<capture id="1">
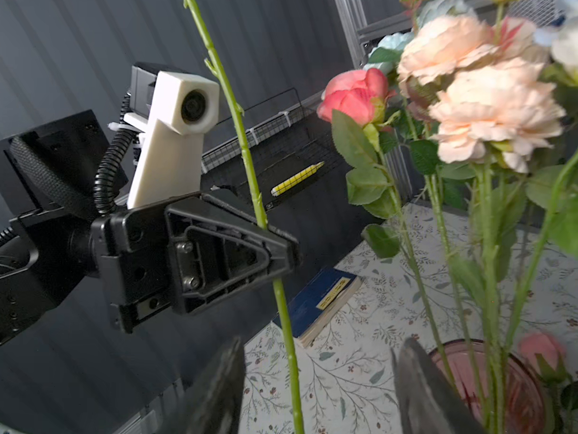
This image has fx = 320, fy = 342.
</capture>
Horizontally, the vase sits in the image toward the right.
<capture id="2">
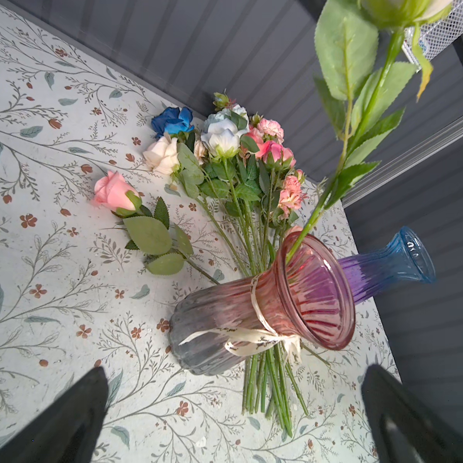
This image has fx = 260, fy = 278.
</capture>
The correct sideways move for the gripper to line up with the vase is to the right.
